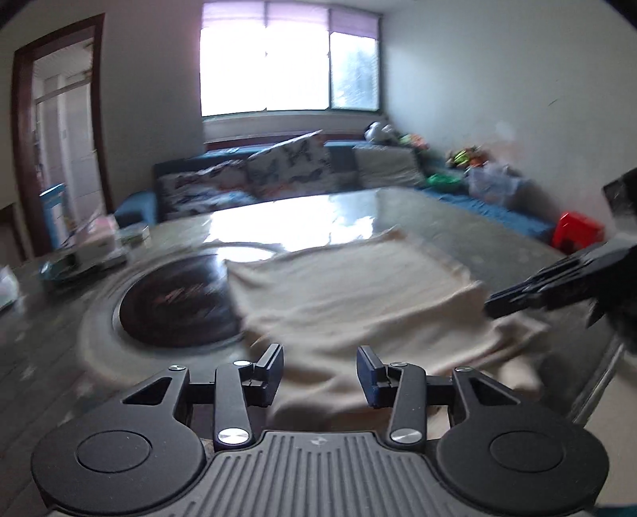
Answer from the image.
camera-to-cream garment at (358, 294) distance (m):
0.3
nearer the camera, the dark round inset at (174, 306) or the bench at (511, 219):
dark round inset
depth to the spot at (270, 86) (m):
2.4
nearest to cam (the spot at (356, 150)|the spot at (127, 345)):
spot at (127, 345)
